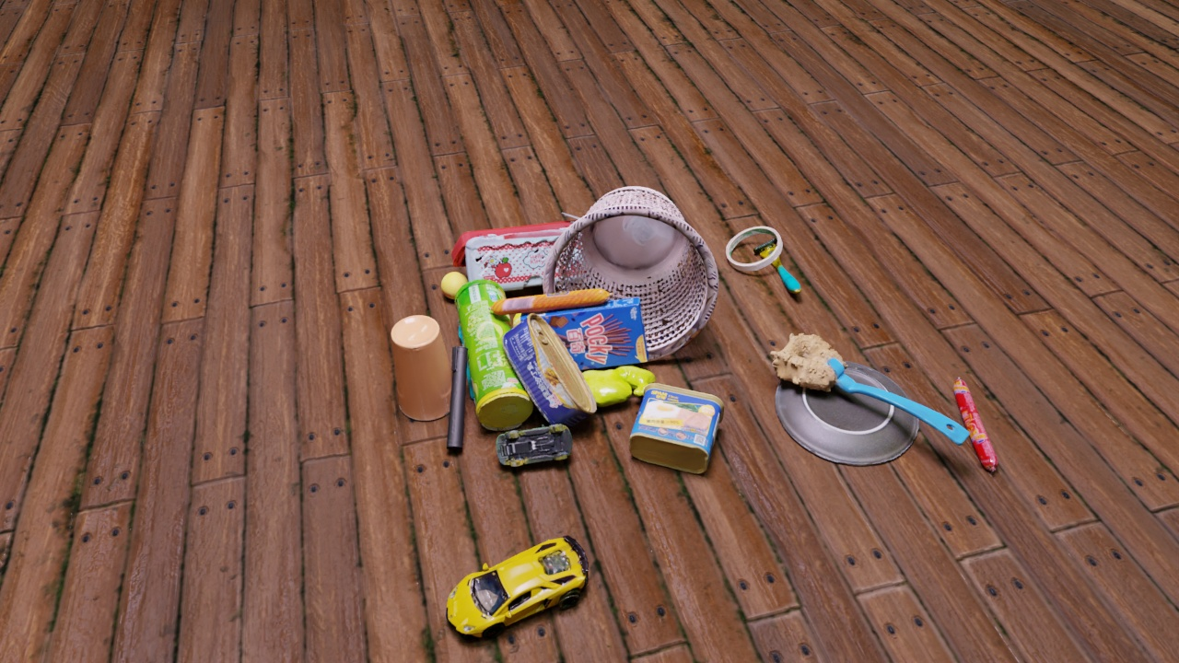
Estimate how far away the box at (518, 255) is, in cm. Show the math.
Opposite edges: (458, 238), (568, 226)
Actual size ≈ 16.4 cm
Size in pixels = sqrt((568 - 458)^2 + (238 - 226)^2) = 111 px
Focal length ≈ 850 px
Depth = focal length * actual size / size in pixels = 850 * 16.4 / 111 = 125.6 cm
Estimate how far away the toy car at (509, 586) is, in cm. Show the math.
Opposite edges: (446, 616), (589, 561)
Actual size ≈ 15.9 cm
Size in pixels = sqrt((589 - 446)^2 + (616 - 561)^2) = 153 px
Depth = focal length * actual size / size in pixels = 850 * 15.9 / 153 = 88.3 cm
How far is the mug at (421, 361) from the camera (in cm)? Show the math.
Opposite edges: (416, 314), (428, 421)
Actual size ≈ 13.5 cm
Size in pixels = sqrt((428 - 416)^2 + (421 - 314)^2) = 108 px
Depth = focal length * actual size / size in pixels = 850 * 13.5 / 108 = 106.2 cm
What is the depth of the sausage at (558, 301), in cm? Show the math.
Opposite edges: (491, 309), (610, 295)
Actual size ≈ 15.3 cm
Size in pixels = sqrt((610 - 491)^2 + (309 - 295)^2) = 120 px
Depth = focal length * actual size / size in pixels = 850 * 15.3 / 120 = 108.4 cm
